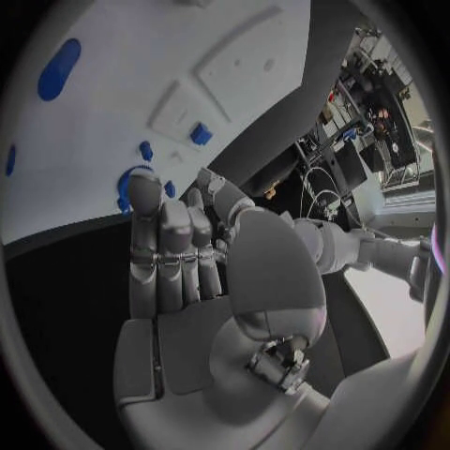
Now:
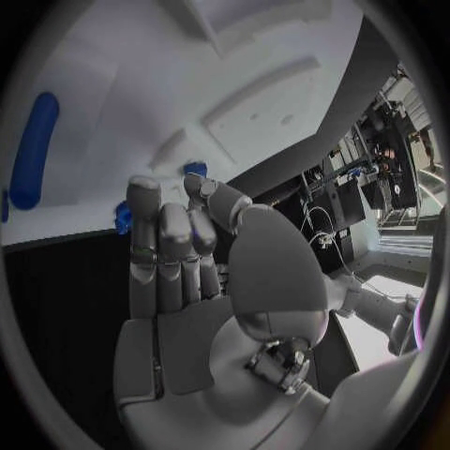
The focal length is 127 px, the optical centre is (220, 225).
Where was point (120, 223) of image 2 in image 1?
[123, 202]
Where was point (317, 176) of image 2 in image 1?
[313, 147]
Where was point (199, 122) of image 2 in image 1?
[190, 73]
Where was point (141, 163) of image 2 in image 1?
[139, 121]
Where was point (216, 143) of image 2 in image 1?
[208, 96]
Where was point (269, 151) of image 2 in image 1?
[260, 106]
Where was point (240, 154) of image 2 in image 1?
[232, 108]
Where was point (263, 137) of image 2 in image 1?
[251, 87]
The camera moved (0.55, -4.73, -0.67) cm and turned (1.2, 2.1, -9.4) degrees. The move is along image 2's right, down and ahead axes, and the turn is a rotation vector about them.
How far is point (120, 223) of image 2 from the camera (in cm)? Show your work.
Match in image 1: (123, 202)
Lens distortion: too large to triangulate
Estimated depth: about 16.4 cm
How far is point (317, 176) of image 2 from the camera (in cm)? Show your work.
Match in image 1: (313, 147)
Lens distortion: too large to triangulate
Estimated depth: about 127.6 cm
